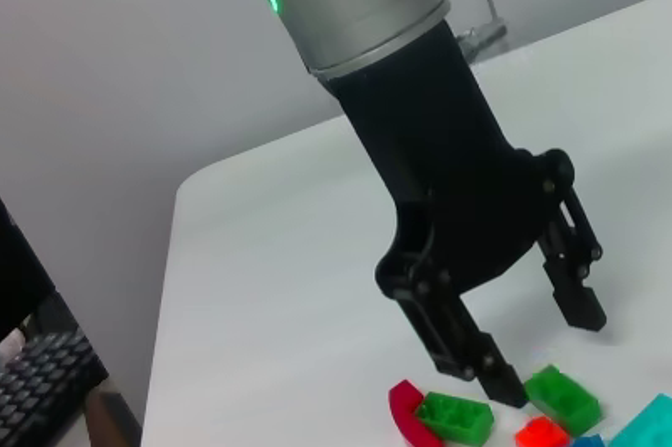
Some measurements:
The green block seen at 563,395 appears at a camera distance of 41 cm.
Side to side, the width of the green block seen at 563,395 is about 2 cm.
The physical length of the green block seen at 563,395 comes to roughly 3 cm.
